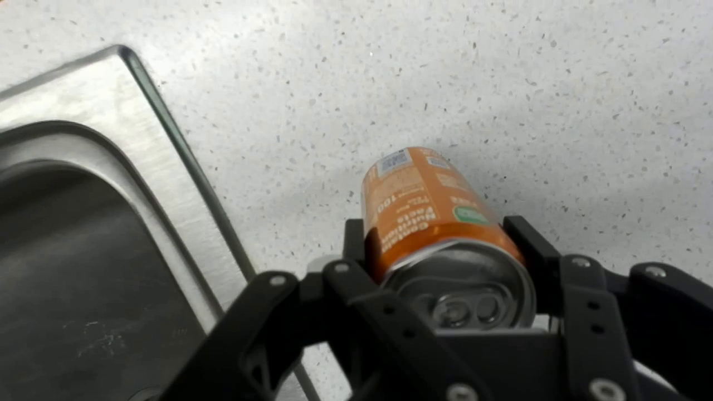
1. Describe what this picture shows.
A black gripper holds an orange can over a speckled white counter, next to a metal sink.
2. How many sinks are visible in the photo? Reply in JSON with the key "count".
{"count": 1}
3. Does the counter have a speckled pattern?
Yes, the counter is covered in small specks.
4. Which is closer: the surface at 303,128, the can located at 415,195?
The can located at 415,195.
